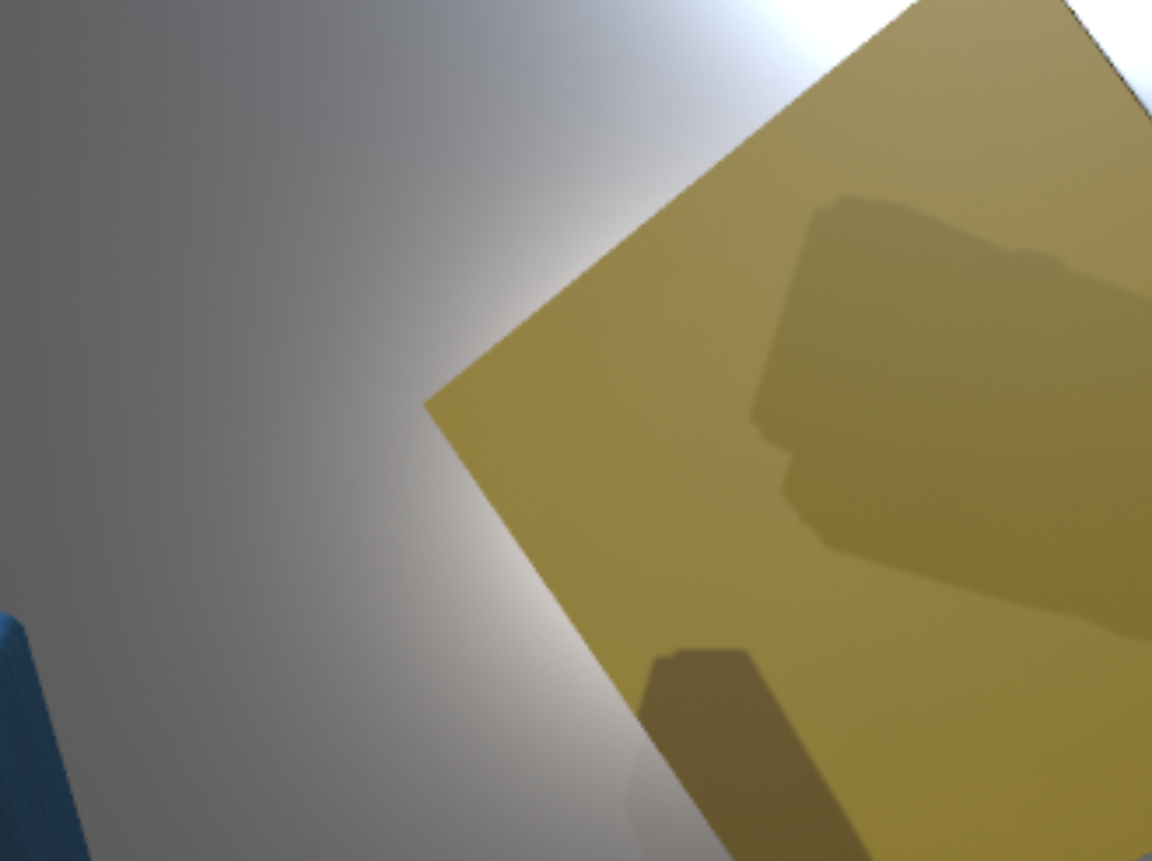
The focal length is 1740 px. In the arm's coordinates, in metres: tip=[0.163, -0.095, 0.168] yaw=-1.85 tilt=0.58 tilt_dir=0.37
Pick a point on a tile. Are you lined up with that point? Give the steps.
Tile: pixel (964, 491)
Where the gripper would land: (1019, 526)
Offset right in the picture ≈ -0.006 m
Offset up in the picture ≈ 0.003 m
Picture right, in the arm's axes = (cos(yaw), sin(yaw)) = (cos(-1.85), sin(-1.85)) = (-0.276, -0.961)
Picture up, in the arm's axes = (-sin(yaw), cos(yaw)) = (0.961, -0.276)
Move = offset right * picture right + offset up * picture up = -0.006 * (-0.276, -0.961) + 0.003 * (0.961, -0.276) = (0.005, 0.005) m
New position = tip + move = (0.163, -0.095) + (0.005, 0.005) = (0.168, -0.090) m
Distance to move = sqrt(0.005^2 + 0.005^2) = 0.007 m
Lined up (within 0.02 m)? 0.007 < 0.02, so yes
